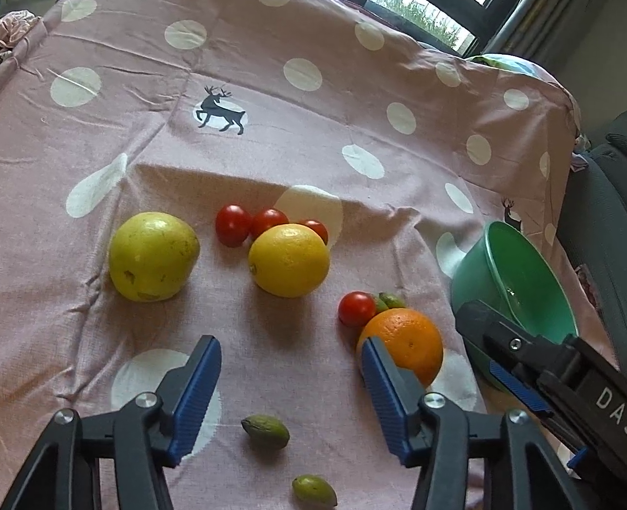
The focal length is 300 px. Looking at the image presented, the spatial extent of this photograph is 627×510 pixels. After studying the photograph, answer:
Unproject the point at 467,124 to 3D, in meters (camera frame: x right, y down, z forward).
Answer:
(0.323, -0.272, 0.523)

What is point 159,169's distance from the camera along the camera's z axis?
20.3 cm

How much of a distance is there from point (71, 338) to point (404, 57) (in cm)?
65.0

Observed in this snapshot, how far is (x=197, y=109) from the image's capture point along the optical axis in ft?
0.969

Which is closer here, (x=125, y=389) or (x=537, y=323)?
(x=125, y=389)

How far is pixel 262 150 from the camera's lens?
0.281 m

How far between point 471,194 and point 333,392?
46.0cm

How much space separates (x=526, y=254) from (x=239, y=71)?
452 mm

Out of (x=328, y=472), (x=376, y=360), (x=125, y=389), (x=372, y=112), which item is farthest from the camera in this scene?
(x=372, y=112)

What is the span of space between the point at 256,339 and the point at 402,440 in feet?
0.440

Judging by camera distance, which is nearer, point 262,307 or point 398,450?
point 398,450

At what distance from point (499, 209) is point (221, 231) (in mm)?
548

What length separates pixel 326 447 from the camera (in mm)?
158

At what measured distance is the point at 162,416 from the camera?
0.067 metres

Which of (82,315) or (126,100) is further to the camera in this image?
(126,100)

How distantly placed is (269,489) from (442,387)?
0.144m

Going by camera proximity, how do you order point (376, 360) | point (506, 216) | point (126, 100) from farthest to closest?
point (506, 216) → point (126, 100) → point (376, 360)

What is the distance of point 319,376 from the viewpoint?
0.188 meters

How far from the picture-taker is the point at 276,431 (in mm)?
140

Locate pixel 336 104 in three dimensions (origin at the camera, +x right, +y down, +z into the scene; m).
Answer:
(0.038, -0.234, 0.423)

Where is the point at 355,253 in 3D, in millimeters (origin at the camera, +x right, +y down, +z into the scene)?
(38, -2, 268)

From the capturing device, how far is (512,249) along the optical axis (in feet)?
1.028

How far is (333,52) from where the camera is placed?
16.71 inches
